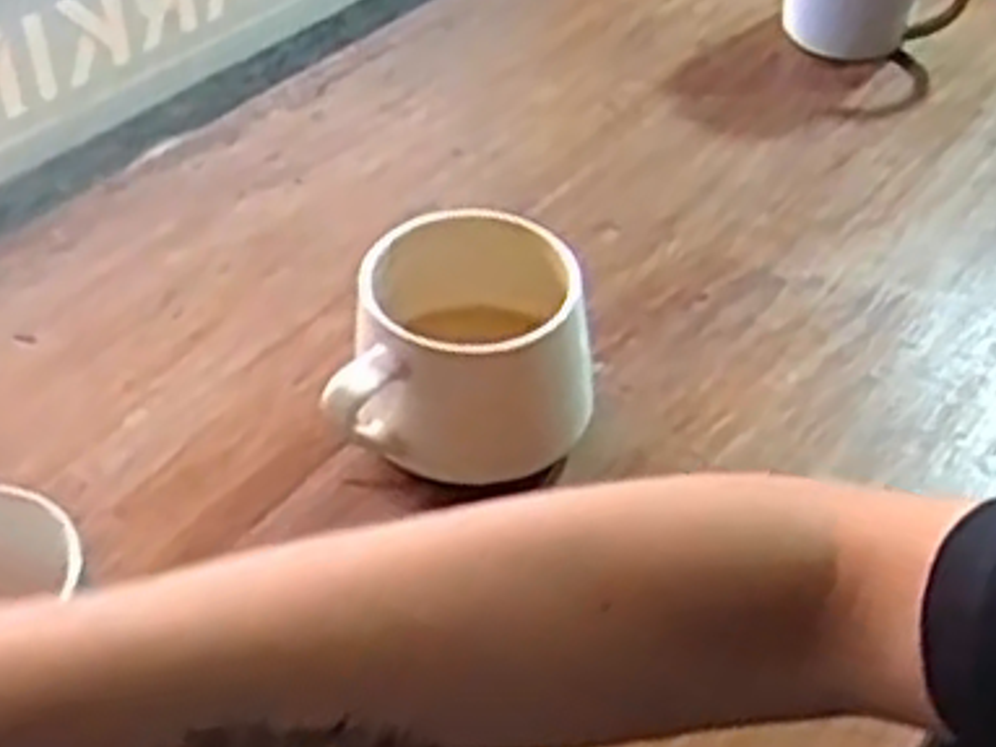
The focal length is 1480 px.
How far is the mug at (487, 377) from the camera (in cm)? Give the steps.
Opposite edges: (459, 207), (459, 486)
Physical span ≈ 10.3 cm
Span in pixels = 486 - 207 = 279 px
Depth = focal length · physical span / span in pixels = 1480 · 10.3 / 279 = 54.6 cm
